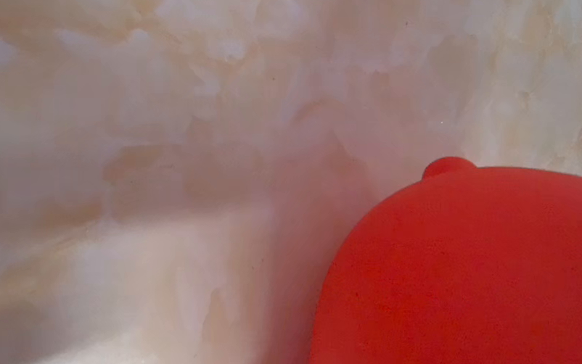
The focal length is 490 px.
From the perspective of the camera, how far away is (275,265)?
0.473 feet

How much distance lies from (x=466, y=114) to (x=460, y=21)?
0.113 feet

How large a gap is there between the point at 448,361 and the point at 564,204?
4.2 centimetres

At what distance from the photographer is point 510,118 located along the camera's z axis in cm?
23.1

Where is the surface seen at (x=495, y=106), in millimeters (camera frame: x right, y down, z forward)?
(89, -30, 221)

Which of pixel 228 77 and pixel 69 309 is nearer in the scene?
pixel 69 309

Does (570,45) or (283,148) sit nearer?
(283,148)

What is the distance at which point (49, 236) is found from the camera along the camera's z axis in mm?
100

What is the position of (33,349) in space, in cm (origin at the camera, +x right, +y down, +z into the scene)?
(-5.5, 3.4, 10.0)

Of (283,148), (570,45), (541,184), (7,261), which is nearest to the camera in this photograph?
(7,261)

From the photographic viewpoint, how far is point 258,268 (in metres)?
0.140

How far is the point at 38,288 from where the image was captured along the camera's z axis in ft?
0.327

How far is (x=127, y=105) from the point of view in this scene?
0.109m

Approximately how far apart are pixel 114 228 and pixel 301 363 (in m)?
0.079

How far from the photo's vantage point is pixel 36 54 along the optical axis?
0.312 feet

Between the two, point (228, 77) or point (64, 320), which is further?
point (228, 77)

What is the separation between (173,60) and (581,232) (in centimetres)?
9.5

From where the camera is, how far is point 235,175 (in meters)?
0.131

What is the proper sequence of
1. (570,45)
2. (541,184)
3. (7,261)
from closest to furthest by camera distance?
(7,261), (541,184), (570,45)

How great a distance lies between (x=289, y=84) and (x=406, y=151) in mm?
61

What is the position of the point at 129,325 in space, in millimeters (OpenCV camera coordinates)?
(-39, 33, 114)

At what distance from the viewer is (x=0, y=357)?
0.314ft
